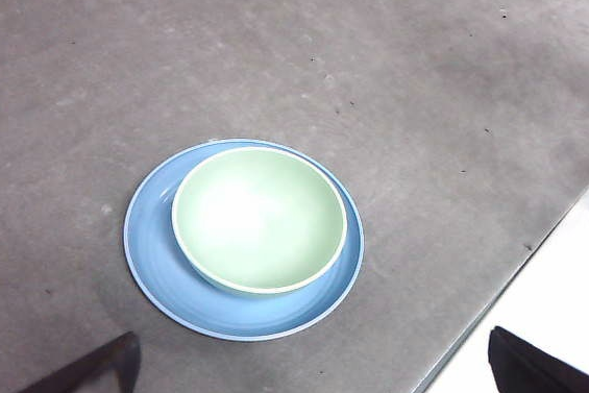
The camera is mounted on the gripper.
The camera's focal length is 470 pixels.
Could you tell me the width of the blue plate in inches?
~7.9 inches.
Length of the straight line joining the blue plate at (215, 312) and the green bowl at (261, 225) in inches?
~3.7 inches.
